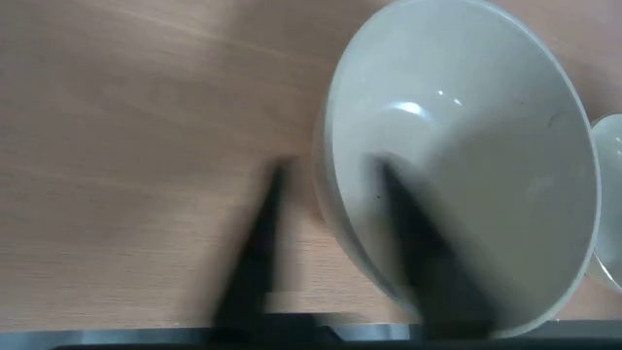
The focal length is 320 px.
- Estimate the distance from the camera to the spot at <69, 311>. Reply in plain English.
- The distance between the lens and the spot at <69, 311> is 12.0cm.
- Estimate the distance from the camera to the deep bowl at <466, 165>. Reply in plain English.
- The distance between the lens and the deep bowl at <466, 165> is 17.4cm.
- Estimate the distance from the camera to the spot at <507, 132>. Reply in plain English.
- The distance between the lens and the spot at <507, 132> is 16.4cm.
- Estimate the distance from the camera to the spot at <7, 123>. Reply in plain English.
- The distance between the lens and the spot at <7, 123> is 12.5cm.
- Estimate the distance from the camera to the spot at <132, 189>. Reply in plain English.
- The distance between the lens and the spot at <132, 189> is 13.6cm.
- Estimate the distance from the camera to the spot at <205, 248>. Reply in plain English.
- The distance between the lens and the spot at <205, 248> is 14.2cm.
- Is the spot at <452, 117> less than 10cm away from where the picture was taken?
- Nope
